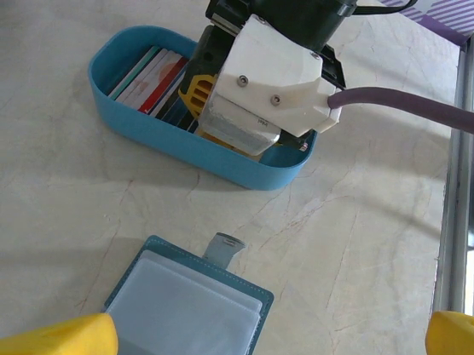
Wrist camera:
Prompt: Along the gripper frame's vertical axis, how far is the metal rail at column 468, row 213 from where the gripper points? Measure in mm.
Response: 94 millimeters down

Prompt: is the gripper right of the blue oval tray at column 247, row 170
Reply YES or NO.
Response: YES

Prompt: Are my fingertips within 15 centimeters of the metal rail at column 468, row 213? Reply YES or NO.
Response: NO

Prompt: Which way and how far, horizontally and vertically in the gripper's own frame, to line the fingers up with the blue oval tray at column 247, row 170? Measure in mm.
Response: 17 millimeters left; 20 millimeters down

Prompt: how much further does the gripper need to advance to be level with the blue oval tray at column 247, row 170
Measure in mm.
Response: roughly 186 millimeters

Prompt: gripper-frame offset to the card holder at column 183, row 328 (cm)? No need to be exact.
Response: 6 centimeters left; 10 centimeters down; 10 centimeters forward

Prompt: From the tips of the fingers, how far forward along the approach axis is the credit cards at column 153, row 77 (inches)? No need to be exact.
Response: roughly 9 inches

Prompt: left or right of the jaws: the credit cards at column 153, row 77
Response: left

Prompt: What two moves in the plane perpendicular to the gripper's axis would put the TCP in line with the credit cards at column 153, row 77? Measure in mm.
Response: 99 millimeters left; 46 millimeters up

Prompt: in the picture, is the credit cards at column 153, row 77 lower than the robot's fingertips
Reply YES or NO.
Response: NO

